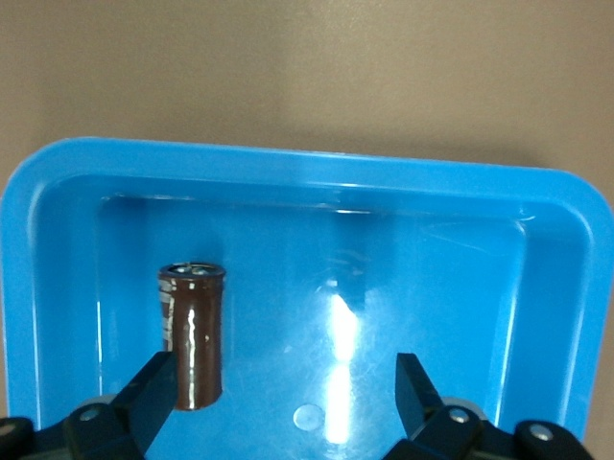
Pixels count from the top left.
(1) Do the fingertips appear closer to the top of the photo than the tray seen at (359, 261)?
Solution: no
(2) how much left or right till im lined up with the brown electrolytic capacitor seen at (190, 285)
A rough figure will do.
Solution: left: 4 cm
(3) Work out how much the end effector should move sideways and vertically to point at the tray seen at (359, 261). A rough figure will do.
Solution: right: 3 cm / up: 5 cm
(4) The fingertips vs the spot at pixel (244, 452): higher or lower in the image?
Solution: higher
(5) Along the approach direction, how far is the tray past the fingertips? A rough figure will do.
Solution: 3 cm
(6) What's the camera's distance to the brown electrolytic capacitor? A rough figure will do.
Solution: 16 cm
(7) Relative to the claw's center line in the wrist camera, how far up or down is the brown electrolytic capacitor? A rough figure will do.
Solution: up: 4 cm
